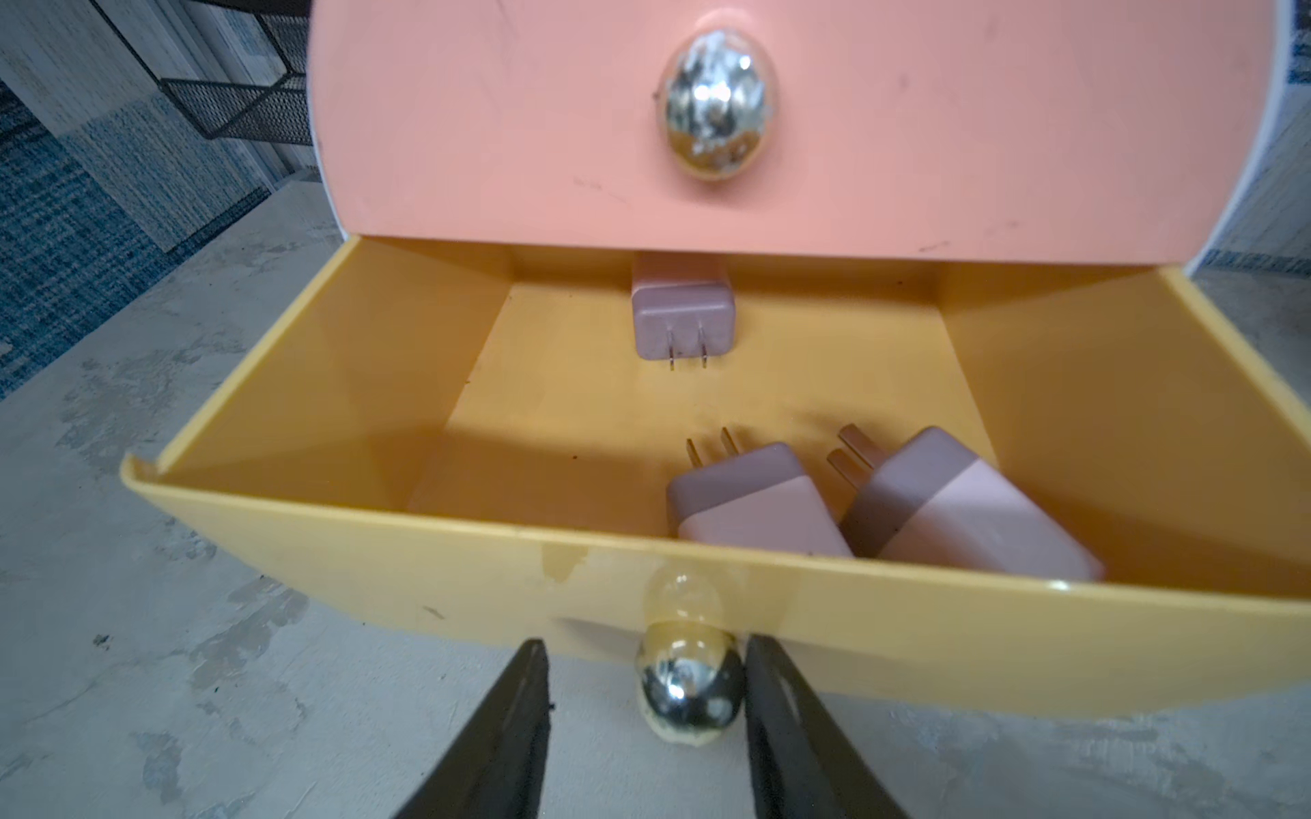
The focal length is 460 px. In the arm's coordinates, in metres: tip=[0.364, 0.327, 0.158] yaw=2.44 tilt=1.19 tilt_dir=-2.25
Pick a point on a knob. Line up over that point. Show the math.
Knob: at (717, 83)
Spot straight below the gripper: (650, 668)
Error right in the image: about 0.016 m
Error up in the image: about 0.066 m
Image right, in the arm's axes = (cos(yaw), sin(yaw)) = (cos(2.44), sin(2.44)) = (-0.764, 0.645)
Image up, in the arm's axes = (-sin(yaw), cos(yaw)) = (-0.645, -0.764)
Move = error right * image right + error up * image up = 0.016 * (-0.764, 0.645) + 0.066 * (-0.645, -0.764) = (-0.055, -0.040) m
Goal = tip + move = (0.364, 0.327) + (-0.055, -0.040) = (0.309, 0.287) m
Distance to move = sqrt((-0.055)^2 + (-0.040)^2) = 0.068 m
Lined up before the move (within 0.02 m)? 0.068 >= 0.02, so no
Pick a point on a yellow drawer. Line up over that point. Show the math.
Yellow drawer: at (457, 407)
Spot straight below the gripper: (650, 668)
Error right in the image: about -0.084 m
Error up in the image: about 0.102 m
Image right, in the arm's axes = (cos(yaw), sin(yaw)) = (cos(2.44), sin(2.44)) = (-0.764, 0.645)
Image up, in the arm's axes = (-sin(yaw), cos(yaw)) = (-0.645, -0.764)
Move = error right * image right + error up * image up = -0.084 * (-0.764, 0.645) + 0.102 * (-0.645, -0.764) = (-0.002, -0.132) m
Goal = tip + move = (0.364, 0.327) + (-0.002, -0.132) = (0.362, 0.195) m
Distance to move = sqrt((-0.002)^2 + (-0.132)^2) = 0.132 m
Lined up before the move (within 0.02 m)? 0.132 >= 0.02, so no
